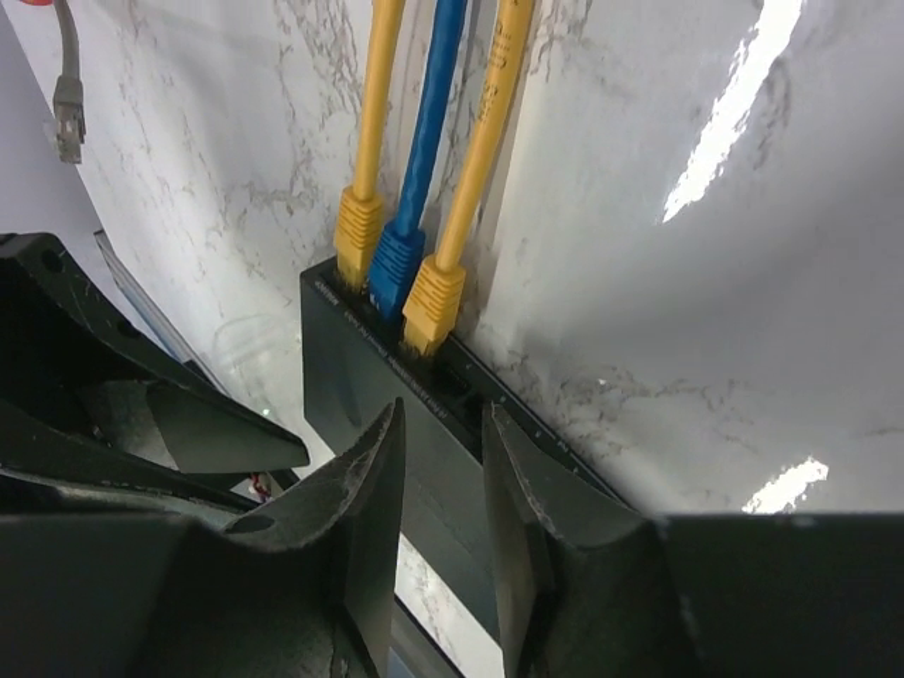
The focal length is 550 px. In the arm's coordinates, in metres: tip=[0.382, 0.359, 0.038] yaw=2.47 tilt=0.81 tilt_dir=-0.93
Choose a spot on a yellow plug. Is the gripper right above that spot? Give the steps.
Yellow plug: at (431, 307)
Going straight down, the gripper lands at: (507, 369)
Error right in the image ≈ -0.014 m
Error up in the image ≈ 0.025 m
Image right, in the arm's axes = (cos(yaw), sin(yaw)) = (cos(2.47), sin(2.47)) = (-0.783, 0.622)
Image up, in the arm's axes = (-sin(yaw), cos(yaw)) = (-0.622, -0.783)
Move = error right × image right + error up × image up = -0.014 × (-0.783, 0.622) + 0.025 × (-0.622, -0.783) = (-0.005, -0.028) m
New position = tip + move = (0.382, 0.359) + (-0.005, -0.028) = (0.377, 0.331) m
Length of the move = √((-0.005)² + (-0.028)²) = 0.028 m
Lined up (within 0.02 m)? 0.028 ≥ 0.02, so no
